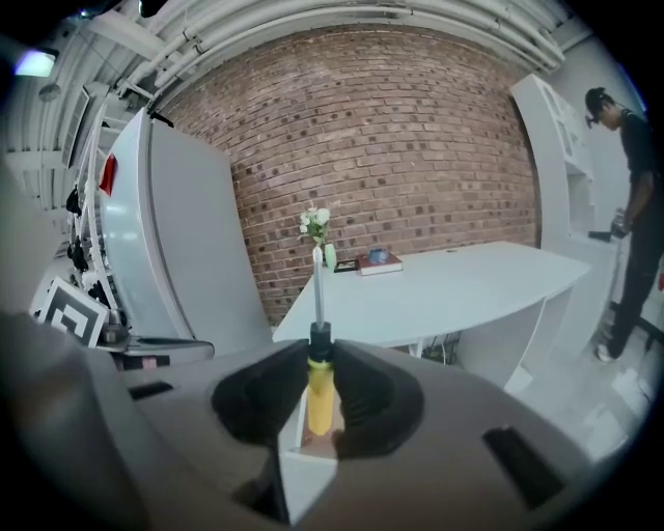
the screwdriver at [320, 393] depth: 9.8 cm
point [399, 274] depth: 56.8 cm
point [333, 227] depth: 82.2 cm
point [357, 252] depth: 84.5 cm
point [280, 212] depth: 82.4 cm
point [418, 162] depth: 69.1 cm
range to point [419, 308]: 34.2 cm
